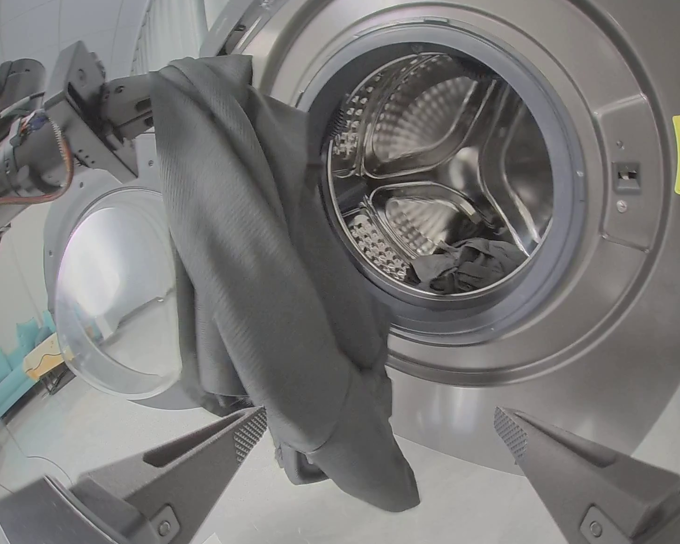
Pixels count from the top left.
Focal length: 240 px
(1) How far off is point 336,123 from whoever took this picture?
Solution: 29.5 cm
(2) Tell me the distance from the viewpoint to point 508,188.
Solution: 37.3 cm
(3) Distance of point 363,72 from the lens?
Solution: 22.2 cm
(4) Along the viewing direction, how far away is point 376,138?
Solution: 53.0 cm
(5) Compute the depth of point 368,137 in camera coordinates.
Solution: 53.4 cm
